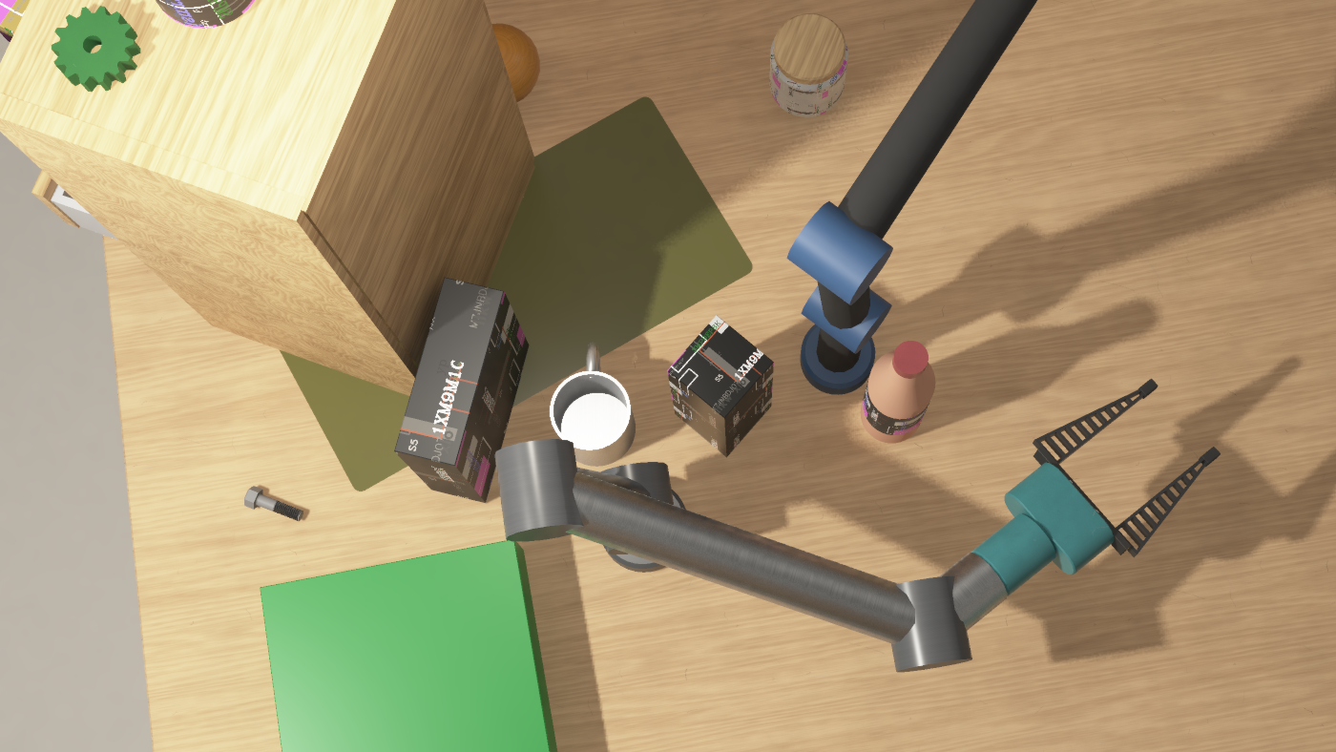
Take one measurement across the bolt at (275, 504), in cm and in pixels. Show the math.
True size ≈ 5.9 cm
Opposite edges: (245, 494), (302, 513)
Size in the image = sqrt((302 - 245)^2 + (513 - 494)^2) = 60 px
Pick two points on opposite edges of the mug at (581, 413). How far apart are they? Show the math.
True size ≈ 8.1 cm
Opposite edges: (555, 430), (623, 389)
Size in the image = sqrt((623 - 555)^2 + (430 - 389)^2) = 79 px
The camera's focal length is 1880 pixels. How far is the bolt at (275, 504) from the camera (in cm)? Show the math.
Distance from the camera = focal length * true size / size in the image = 1880 * 5.9 / 60 = 184.9 cm
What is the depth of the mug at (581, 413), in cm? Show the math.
Distance from the camera = focal length * true size / size in the image = 1880 * 8.1 / 79 = 192.8 cm
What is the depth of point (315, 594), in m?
1.748
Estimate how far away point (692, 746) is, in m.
1.778
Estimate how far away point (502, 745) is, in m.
1.710
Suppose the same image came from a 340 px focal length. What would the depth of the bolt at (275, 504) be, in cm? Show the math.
Distance from the camera = focal length * true size / size in the image = 340 * 5.9 / 60 = 33.4 cm
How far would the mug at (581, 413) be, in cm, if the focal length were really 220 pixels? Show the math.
Distance from the camera = focal length * true size / size in the image = 220 * 8.1 / 79 = 22.6 cm
